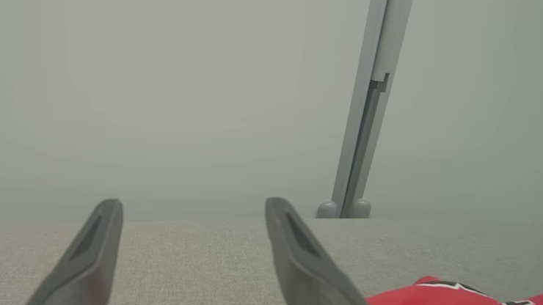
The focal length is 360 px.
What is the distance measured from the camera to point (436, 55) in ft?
2.443

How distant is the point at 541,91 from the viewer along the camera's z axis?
82.4 centimetres

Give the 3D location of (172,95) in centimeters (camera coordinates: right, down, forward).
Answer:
(-17.6, -10.2, 62.5)

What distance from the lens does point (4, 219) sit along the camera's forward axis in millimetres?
595

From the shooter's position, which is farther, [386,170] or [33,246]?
[386,170]

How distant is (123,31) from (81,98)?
0.135 metres

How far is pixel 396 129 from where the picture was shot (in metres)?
0.777

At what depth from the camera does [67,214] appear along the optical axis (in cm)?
62.7

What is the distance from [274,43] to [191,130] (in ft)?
0.687

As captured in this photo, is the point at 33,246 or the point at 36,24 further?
the point at 36,24

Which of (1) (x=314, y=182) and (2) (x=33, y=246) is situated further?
(1) (x=314, y=182)

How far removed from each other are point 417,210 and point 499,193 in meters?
0.192

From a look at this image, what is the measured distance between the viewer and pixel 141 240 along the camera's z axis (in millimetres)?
377

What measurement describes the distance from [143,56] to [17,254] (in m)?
0.381

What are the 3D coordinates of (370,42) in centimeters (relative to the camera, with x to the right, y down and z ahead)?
(17.4, -19.7, 70.6)

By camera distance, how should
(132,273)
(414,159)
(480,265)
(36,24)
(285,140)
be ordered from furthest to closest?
(414,159), (285,140), (36,24), (480,265), (132,273)

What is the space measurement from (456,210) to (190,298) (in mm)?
754

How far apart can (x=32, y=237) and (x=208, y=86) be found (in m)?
0.387

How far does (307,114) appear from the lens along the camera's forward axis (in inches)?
27.99

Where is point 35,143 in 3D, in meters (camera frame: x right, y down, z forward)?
(-0.418, -0.020, 0.575)

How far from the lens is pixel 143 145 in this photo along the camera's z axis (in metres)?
0.636

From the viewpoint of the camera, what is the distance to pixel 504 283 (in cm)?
37.7

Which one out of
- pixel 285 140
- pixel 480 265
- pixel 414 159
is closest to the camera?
pixel 480 265
